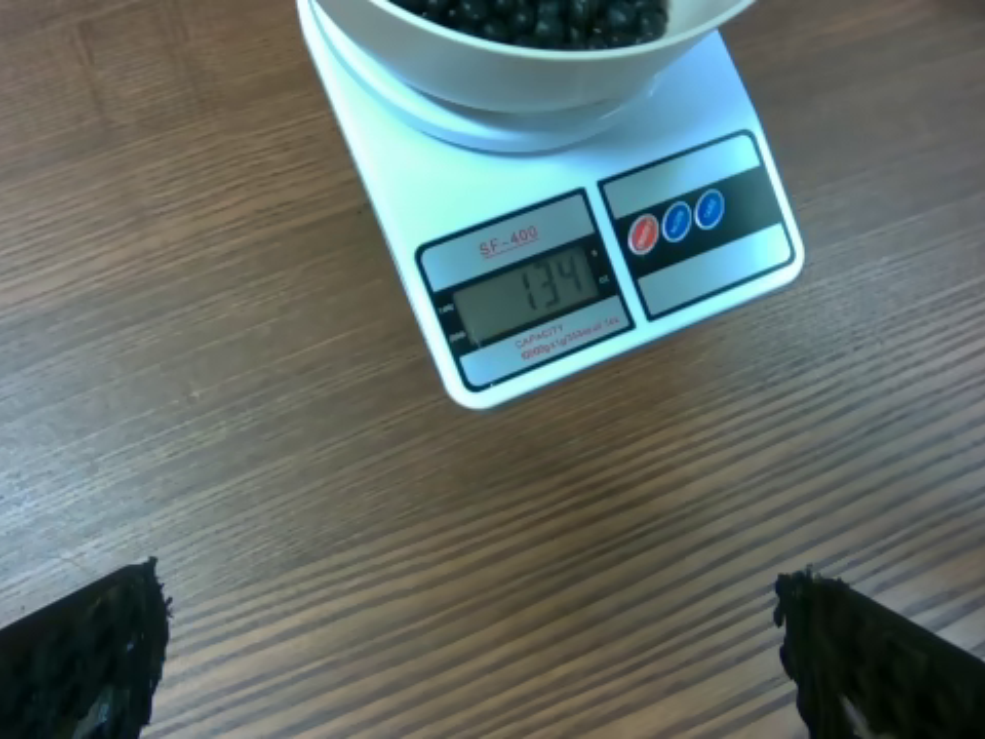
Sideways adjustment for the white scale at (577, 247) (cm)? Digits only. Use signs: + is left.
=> -3.2
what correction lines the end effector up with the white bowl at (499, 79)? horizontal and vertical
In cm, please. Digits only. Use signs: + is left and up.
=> [-0.3, +6.4]
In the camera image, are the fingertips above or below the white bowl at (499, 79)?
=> below
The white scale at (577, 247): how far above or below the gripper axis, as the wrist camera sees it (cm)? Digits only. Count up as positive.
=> +0.5
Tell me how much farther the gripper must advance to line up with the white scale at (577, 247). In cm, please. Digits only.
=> 16.9
